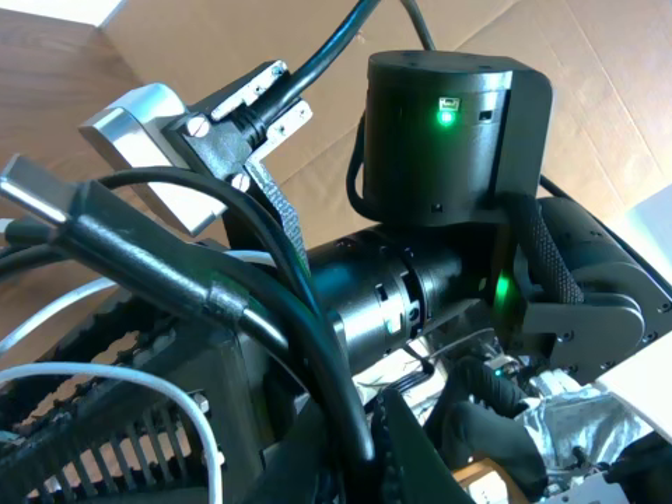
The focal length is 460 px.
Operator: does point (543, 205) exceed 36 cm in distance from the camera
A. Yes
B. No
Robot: B
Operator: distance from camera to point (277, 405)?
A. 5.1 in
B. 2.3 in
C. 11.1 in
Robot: A
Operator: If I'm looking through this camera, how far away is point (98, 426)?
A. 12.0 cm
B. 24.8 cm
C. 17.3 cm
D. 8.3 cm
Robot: A
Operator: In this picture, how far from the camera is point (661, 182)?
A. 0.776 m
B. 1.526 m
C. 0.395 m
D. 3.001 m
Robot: A
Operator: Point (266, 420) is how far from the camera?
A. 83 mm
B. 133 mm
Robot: B
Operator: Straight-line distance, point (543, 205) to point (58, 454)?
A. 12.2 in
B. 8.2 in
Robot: B
